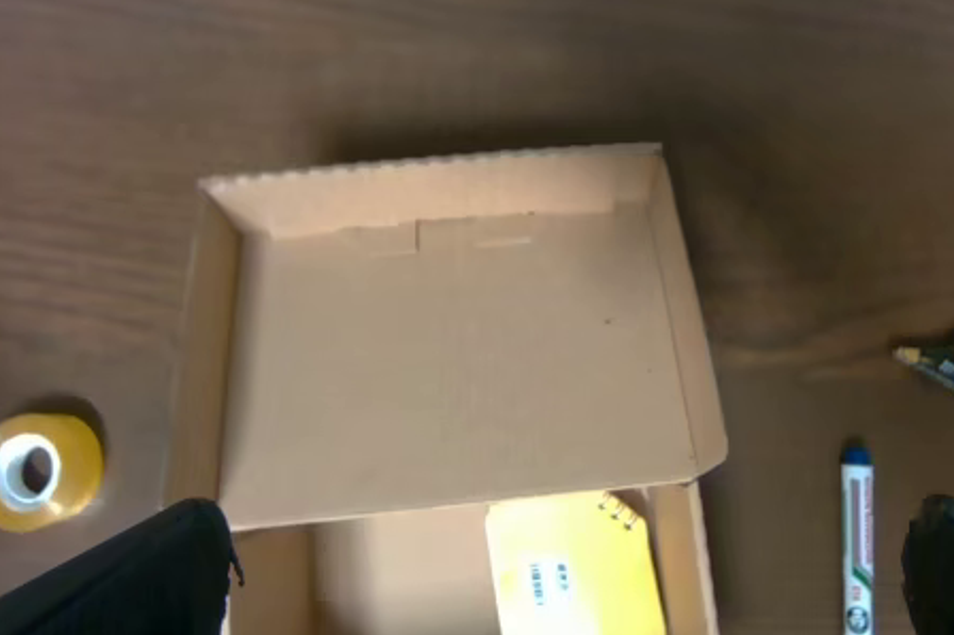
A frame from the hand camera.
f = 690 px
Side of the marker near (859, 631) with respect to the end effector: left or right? I'd say right.
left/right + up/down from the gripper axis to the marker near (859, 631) It's 15.3 cm right and 23.3 cm down.
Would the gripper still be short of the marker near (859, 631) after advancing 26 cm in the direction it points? Nope
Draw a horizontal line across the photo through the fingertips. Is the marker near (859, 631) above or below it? In the photo, the marker near (859, 631) is below the fingertips.
